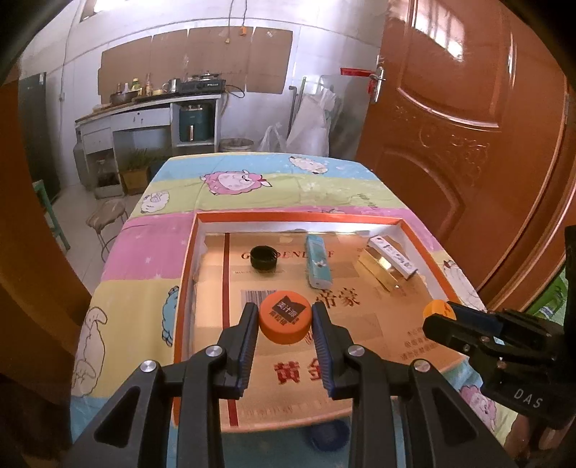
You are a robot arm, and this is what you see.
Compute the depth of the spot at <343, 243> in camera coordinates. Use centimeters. around 29cm
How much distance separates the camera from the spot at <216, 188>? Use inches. around 14in
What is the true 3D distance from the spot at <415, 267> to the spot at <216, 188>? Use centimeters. around 34cm
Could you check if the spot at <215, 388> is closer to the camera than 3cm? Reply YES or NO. NO
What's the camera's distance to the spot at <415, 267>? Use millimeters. around 259mm
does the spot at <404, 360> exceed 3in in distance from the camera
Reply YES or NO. YES
